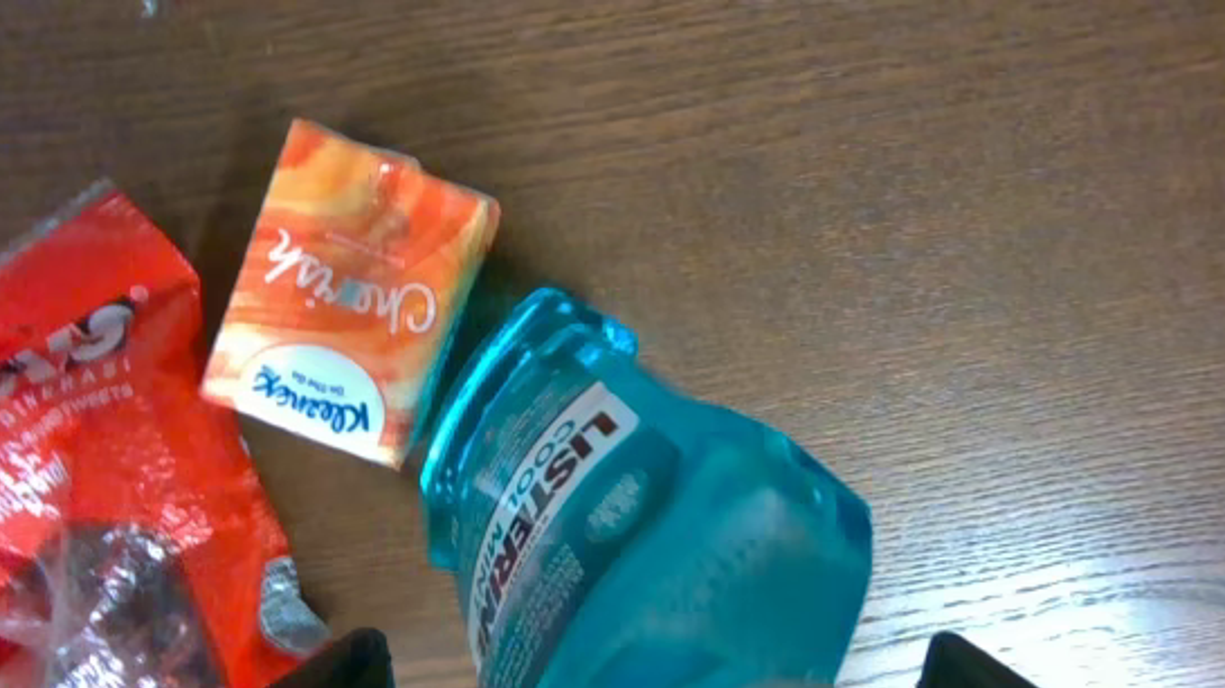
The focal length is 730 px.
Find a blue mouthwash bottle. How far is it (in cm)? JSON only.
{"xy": [637, 560], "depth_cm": 10.5}
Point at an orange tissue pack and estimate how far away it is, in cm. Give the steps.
Position in the image: (351, 293)
Endpoints: (301, 437), (401, 155)
Size in pixels = √((401 − 301)² + (437 − 155)²) = 299 px
Actual size ≈ 7.8 cm
Depth = focal length × actual size ÷ size in pixels = 730 × 7.8 ÷ 299 = 19.0 cm
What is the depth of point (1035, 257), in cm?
21.6
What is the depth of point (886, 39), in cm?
20.7
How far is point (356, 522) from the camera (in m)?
0.219
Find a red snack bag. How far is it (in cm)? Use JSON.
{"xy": [73, 471], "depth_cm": 17.9}
